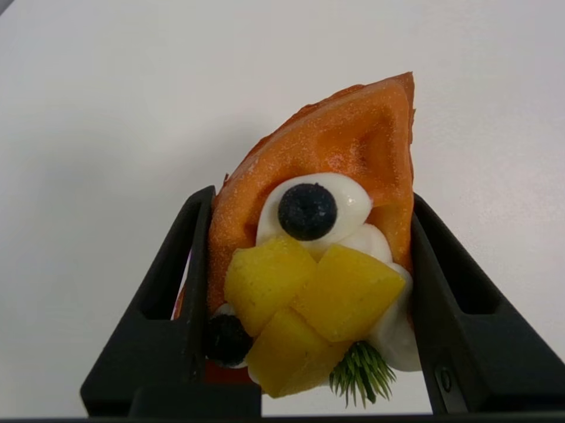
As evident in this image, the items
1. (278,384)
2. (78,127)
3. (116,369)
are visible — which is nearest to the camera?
(116,369)

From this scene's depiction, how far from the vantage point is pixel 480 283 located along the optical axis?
3.54 inches

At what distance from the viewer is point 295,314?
9.0cm

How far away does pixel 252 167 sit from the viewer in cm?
10.4

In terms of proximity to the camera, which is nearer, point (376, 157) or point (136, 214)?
point (376, 157)

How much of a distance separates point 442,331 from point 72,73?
221mm

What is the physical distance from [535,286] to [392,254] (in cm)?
13.4

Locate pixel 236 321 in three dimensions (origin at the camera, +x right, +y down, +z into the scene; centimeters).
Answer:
(-1.2, 2.8, 9.5)

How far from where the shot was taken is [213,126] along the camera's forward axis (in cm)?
20.2

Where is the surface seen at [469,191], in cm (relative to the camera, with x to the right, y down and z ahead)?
(9.4, -1.0, 19.2)

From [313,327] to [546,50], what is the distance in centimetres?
18.9

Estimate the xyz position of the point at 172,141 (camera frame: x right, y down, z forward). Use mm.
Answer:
(-60, -38, 204)

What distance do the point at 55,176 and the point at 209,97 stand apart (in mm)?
98

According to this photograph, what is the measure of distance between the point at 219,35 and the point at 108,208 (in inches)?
4.39

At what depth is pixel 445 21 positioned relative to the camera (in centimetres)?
19.0

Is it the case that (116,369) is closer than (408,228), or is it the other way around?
(116,369)

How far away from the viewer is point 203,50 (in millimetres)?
201

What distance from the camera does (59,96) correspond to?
20.8cm

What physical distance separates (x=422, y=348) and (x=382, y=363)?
0.037ft

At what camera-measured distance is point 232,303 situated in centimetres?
9.6

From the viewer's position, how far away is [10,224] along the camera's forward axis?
213 mm

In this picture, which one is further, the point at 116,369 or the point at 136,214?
the point at 136,214

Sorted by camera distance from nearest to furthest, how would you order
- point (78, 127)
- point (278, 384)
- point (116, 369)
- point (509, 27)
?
point (116, 369) < point (278, 384) < point (509, 27) < point (78, 127)
